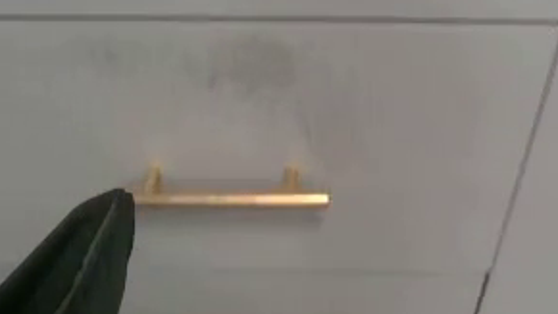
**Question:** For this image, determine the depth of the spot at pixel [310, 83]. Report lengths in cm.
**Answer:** about 41.8cm

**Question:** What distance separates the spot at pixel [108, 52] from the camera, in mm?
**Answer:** about 406mm

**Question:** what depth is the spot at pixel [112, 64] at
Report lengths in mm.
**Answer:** about 411mm

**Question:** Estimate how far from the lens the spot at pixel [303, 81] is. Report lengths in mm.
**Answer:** about 417mm

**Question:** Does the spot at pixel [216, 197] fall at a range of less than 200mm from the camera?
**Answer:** no

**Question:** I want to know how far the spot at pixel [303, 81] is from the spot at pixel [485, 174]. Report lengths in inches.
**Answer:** about 6.4in

